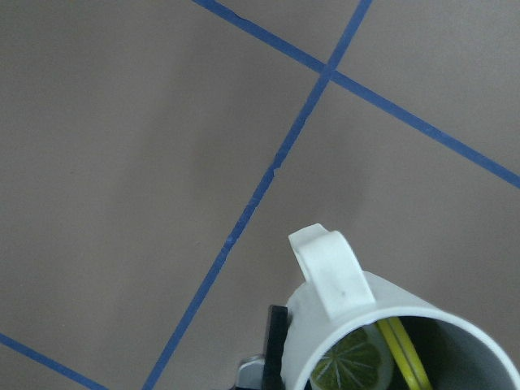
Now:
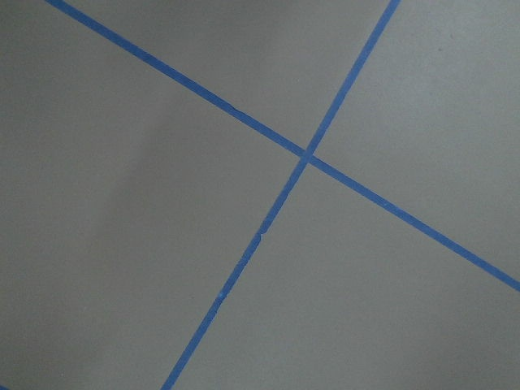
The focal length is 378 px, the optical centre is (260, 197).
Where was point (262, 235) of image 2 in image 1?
[276, 170]
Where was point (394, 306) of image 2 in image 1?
[437, 254]
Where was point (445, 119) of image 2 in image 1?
[509, 16]
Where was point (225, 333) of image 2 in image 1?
[236, 283]
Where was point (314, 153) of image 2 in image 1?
[337, 68]
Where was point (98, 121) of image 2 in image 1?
[82, 40]
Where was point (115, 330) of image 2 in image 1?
[116, 278]
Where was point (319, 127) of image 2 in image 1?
[344, 34]
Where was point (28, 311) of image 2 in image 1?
[24, 257]
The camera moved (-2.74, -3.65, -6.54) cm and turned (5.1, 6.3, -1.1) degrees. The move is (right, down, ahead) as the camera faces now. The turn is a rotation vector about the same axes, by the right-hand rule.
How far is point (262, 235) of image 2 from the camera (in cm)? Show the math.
Same point in image 1: (276, 170)
Lens distortion: small
Without the rotation = (276, 170) rotated by (-5.1, -6.3, 1.1) degrees = (235, 204)
Parallax in y = 204 − 235 = -31 px
Pixels from centre = 204 − 197 = 7 px
Depth = (focal length × move down − pixels from centre × move ahead) ÷ parallax = (378 × (-3.65) − 7 × (-6.54)) ÷ (-31) = (-1379.7 − (-45.78)) ÷ (-31) = -1333.92 ÷ (-31) = 43.0 cm
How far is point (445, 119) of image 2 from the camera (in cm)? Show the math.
Same point in image 1: (509, 16)
Lens distortion: small
Without the rotation = (509, 16) rotated by (-5.1, -6.3, 1.1) degrees = (449, 69)
Parallax in y = 69 − 119 = -50 px
Pixels from centre = 69 − 197 = -128 px
Depth = (focal length × move down − pixels from centre × move ahead) ÷ parallax = (378 × (-3.65) − (-128) × (-6.54)) ÷ (-50) = (-1379.7 − 837.12) ÷ (-50) = -2216.82 ÷ (-50) = 44.3 cm
